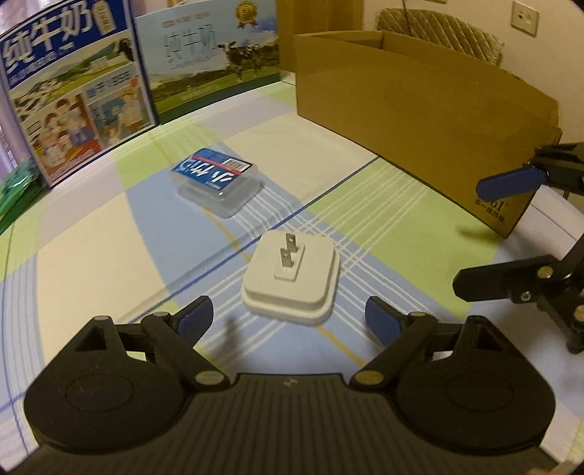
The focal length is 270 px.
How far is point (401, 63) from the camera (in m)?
0.21
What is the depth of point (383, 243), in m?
0.22
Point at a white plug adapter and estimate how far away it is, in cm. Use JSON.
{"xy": [291, 277], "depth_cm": 17.1}
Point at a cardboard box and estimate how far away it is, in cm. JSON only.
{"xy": [453, 119], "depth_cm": 20.2}
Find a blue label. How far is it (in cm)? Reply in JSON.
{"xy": [207, 167], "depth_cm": 25.2}
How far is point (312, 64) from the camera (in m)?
0.30
